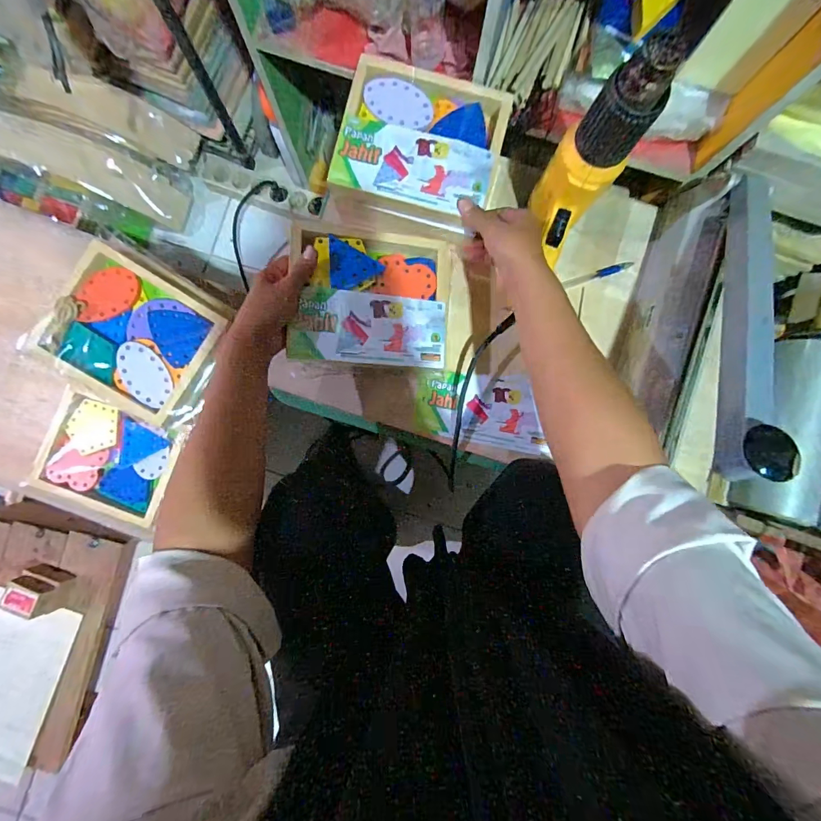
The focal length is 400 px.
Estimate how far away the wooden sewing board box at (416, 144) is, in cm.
46.9
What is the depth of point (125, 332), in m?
0.475
